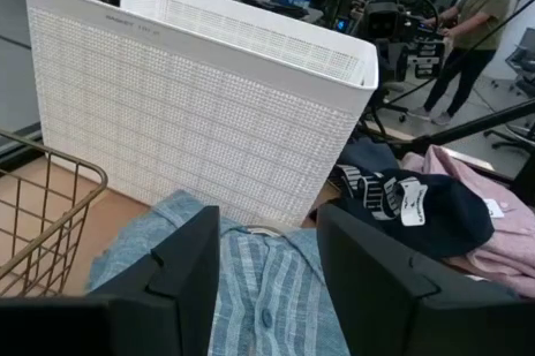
What's the forward offset of the white perforated plastic bin at (203, 92) from the fingertips along the tool axis?
(a) 25 centimeters
(b) 52 centimeters
(c) 12 centimeters
(d) 6 centimeters
(a)
Give the distance from the end effector fingertips to the paper tag at (411, 210).
(a) 115 centimeters
(b) 186 centimeters
(c) 72 centimeters
(d) 45 centimeters
(d)
Is the small teal cloth at (276, 319) less than 40 centimeters from where the fingers end?
(a) Yes
(b) No
(a)
Is it a move to the right to line the TCP up with the white perforated plastic bin at (203, 92)?
(a) No
(b) Yes
(a)
